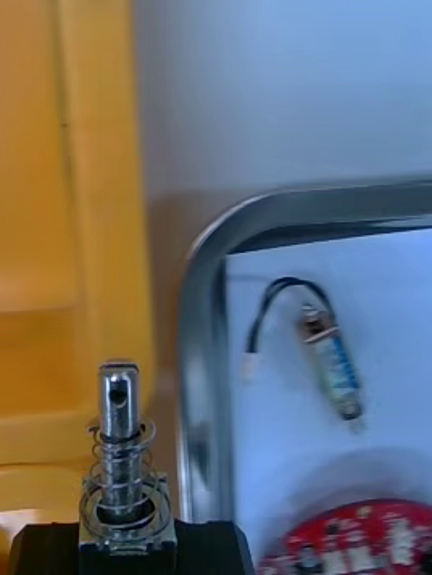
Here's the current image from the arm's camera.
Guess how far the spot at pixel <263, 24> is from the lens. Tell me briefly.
Around 0.212 metres.

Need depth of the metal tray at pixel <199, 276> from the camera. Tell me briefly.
The camera is 0.208 metres from the metal tray at pixel <199, 276>.

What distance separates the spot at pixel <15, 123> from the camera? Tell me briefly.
Roughly 0.206 metres from the viewpoint.

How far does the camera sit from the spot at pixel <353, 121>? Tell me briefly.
Roughly 0.230 metres from the viewpoint.

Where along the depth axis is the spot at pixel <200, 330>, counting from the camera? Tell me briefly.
It's 0.214 metres away.

